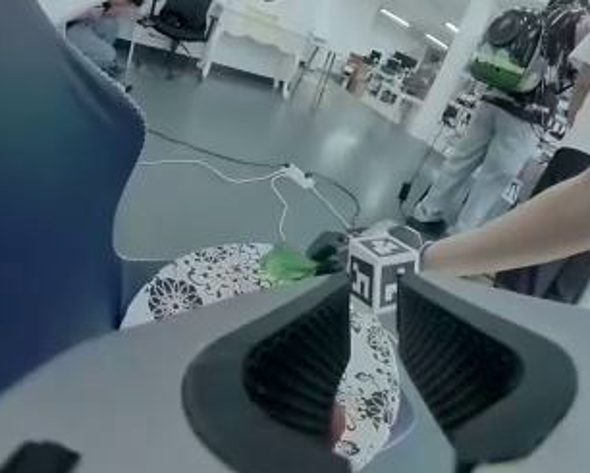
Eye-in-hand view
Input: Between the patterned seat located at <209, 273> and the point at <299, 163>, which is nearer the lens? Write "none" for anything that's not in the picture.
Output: It looks like the patterned seat located at <209, 273> is nearer.
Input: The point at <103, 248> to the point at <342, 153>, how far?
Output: ~1.8 meters
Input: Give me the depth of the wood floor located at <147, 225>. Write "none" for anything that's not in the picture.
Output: none
